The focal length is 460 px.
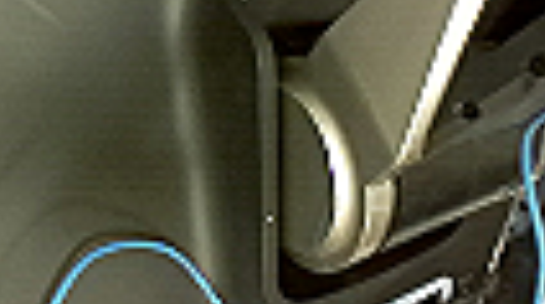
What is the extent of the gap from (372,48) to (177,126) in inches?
4.57

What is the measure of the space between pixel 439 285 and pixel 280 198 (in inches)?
9.50

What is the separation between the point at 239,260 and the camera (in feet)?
0.952

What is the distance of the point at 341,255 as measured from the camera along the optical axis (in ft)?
0.839

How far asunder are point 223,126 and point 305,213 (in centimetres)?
6.8

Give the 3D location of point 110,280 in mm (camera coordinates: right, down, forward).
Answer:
(-92, 73, 255)

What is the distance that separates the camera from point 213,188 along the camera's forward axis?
277mm

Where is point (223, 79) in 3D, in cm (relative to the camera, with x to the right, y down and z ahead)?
(-2.7, -4.0, 25.5)

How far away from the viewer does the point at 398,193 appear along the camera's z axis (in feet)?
0.803

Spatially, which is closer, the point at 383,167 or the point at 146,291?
the point at 383,167

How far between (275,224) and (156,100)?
100mm

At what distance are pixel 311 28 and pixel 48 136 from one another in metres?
0.204

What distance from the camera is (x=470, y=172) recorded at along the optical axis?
0.902ft

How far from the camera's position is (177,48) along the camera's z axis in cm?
25.6

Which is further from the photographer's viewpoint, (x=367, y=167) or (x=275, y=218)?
(x=275, y=218)

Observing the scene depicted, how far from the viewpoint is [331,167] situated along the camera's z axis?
0.769ft

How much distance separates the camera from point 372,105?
0.729 feet

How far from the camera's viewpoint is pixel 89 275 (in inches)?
9.74

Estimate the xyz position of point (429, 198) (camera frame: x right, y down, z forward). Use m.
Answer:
(0.086, 0.026, 0.261)

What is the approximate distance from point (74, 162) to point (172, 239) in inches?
2.95

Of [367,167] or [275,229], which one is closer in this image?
[367,167]
